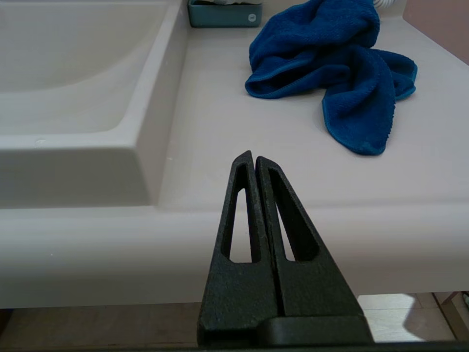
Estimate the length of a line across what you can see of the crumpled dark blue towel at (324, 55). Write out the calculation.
True size: about 17.6 cm
Edges: (266, 23), (404, 98)
Size in the image = sqrt((404 - 266)^2 + (98 - 23)^2) = 157 px
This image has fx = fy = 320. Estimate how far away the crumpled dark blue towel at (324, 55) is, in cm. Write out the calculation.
Distance = focal length * true size / size in the image = 320 * 17.6 / 157 = 35.9 cm
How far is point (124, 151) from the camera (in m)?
0.199
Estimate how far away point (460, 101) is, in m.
0.341
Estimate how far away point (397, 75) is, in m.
0.354
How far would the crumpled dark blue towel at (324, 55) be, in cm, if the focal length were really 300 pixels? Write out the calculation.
Distance = focal length * true size / size in the image = 300 * 17.6 / 157 = 33.6 cm
